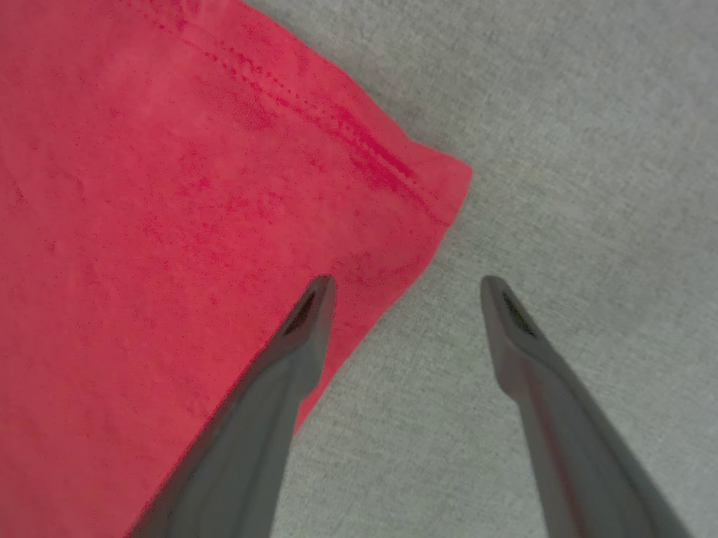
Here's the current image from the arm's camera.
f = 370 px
### Under 21 centimeters from the camera, point x=173, y=223? Yes or no?
Yes

### In this picture, how far from the camera is point x=87, y=169, in cm? A rough figure will do. Digits only.
13

### Can you tell me which is farther away, point x=203, y=139 or point x=501, y=334?
point x=203, y=139

